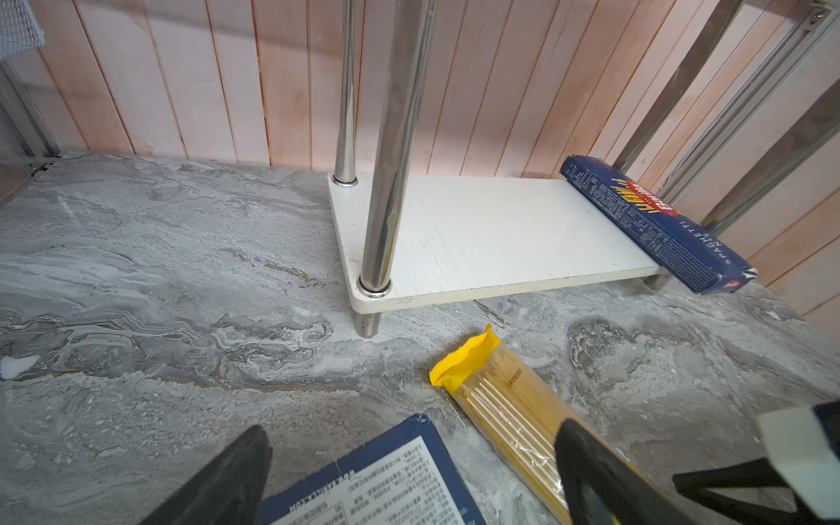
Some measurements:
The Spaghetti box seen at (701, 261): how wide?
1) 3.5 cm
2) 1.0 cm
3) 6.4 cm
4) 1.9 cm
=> 3
